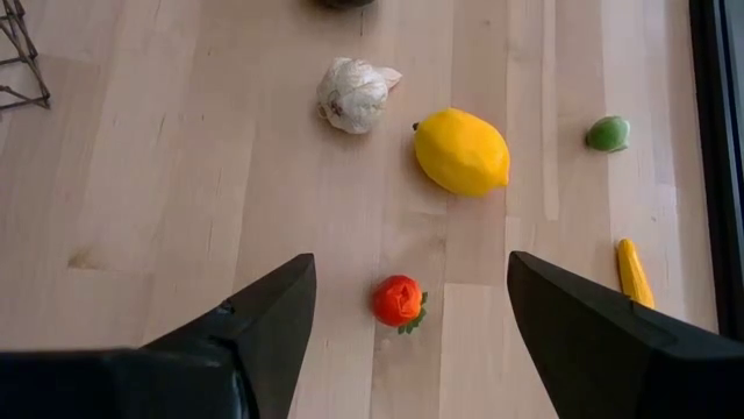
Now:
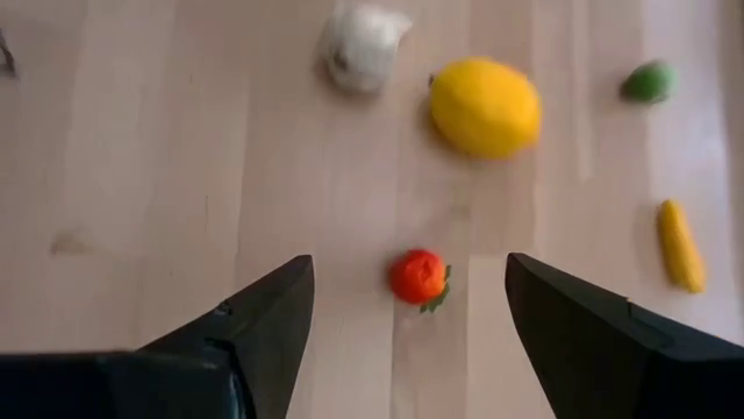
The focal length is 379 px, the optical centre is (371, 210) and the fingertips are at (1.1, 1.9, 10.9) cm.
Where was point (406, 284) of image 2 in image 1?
[386, 307]
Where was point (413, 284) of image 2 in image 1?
[392, 307]
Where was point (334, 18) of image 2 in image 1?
[333, 70]
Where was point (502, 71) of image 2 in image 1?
[476, 123]
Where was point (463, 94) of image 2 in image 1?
[442, 141]
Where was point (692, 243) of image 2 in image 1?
[645, 283]
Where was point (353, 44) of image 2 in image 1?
[348, 92]
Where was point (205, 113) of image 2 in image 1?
[213, 147]
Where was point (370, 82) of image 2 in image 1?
[362, 125]
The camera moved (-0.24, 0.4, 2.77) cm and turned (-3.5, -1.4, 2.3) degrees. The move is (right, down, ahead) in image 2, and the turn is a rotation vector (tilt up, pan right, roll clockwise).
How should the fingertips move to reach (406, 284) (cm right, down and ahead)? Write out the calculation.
Match in image 1: (386, 307)
Lens distortion: small
With the camera's turn undone = (386, 307) rotated by (3.5, 1.4, -2.3) degrees = (398, 282)
Parallax in x = 398 - 406 = -8 px, too small to triangulate
Depth by eye ≈ 20.4 cm
Right of the camera = (x - centre x) × depth / focal length = (406 - 371) × 20.4 / 379 = 1.9 cm
Down from the camera = (y - centre y) × depth / focal length = (284 - 210) × 20.4 / 379 = 4.0 cm
From the fingertips = (right, down, depth) - fingertips = (1.9, 4.0, 20.4) - (1.1, 1.9, 10.9) = (0.8, 2.1, 9.5) cm
Between the fingers? no
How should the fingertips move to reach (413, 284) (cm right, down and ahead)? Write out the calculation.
Match in image 1: (392, 307)
Lens distortion: small, but there's too little parallax to triangulate reliably
Depth by eye ≈ 20.3 cm
Right of the camera = (x - centre x) × depth / focal length = (413 - 371) × 20.3 / 379 = 2.2 cm
Down from the camera = (y - centre y) × depth / focal length = (284 - 210) × 20.3 / 379 = 4.0 cm
From the fingertips = (right, down, depth) - fingertips = (2.2, 4.0, 20.3) - (1.1, 1.9, 10.9) = (1.1, 2.1, 9.4) cm
Between the fingers? no
